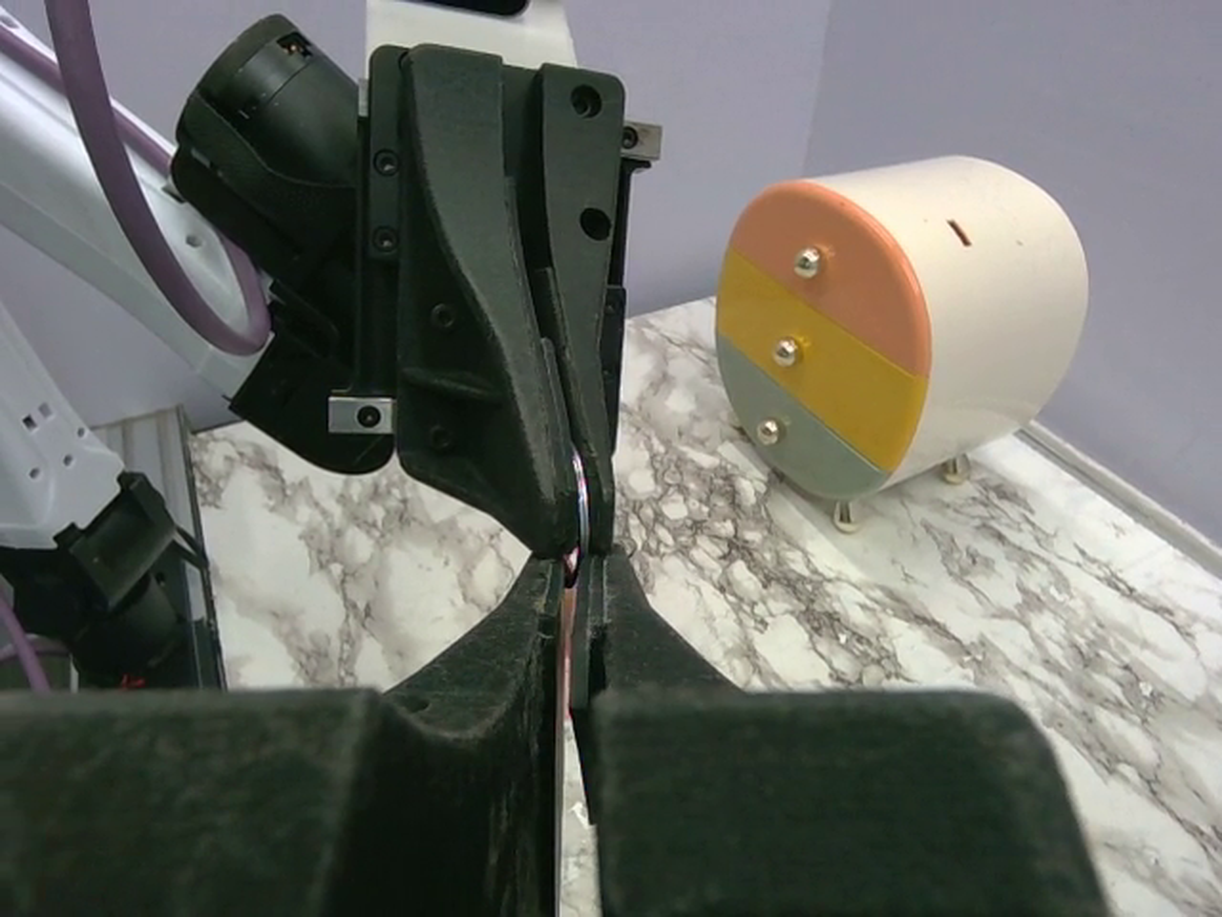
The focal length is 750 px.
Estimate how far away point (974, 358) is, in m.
0.496
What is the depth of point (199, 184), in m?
0.253
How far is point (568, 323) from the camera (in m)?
0.154
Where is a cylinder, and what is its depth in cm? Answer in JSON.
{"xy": [902, 304], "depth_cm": 47.3}
